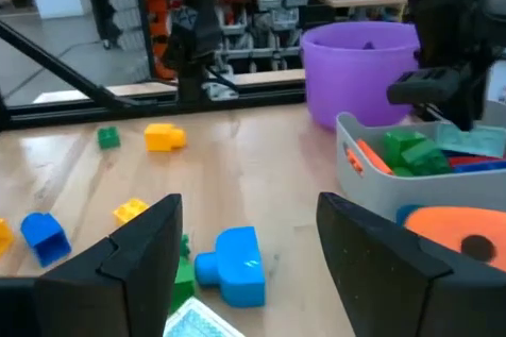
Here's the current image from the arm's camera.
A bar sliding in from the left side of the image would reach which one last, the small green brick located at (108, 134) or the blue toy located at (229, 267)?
the blue toy
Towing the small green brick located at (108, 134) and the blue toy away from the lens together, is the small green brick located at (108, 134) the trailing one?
no
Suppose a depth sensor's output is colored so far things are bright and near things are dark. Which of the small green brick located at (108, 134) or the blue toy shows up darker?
the blue toy
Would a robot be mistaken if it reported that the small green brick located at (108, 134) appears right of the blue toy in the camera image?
yes
